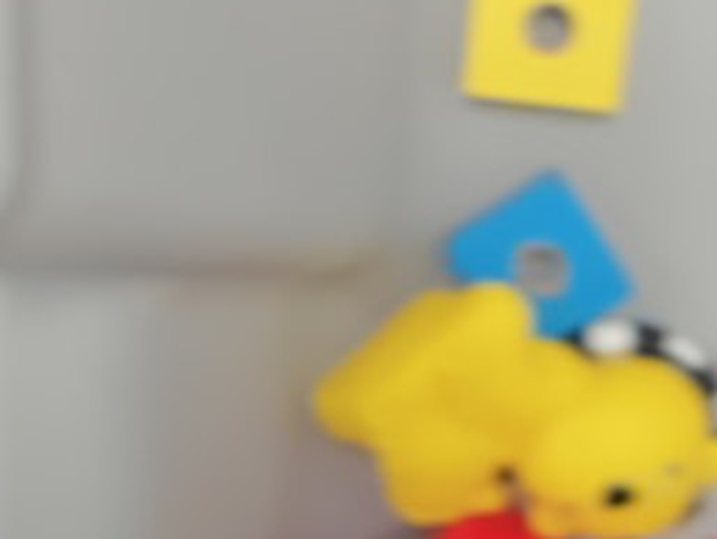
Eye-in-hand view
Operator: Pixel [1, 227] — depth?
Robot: The camera is 23.6 cm from pixel [1, 227].
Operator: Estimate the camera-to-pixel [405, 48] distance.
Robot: Roughly 33.0 cm.
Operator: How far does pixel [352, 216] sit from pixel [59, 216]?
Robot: About 8.9 cm.
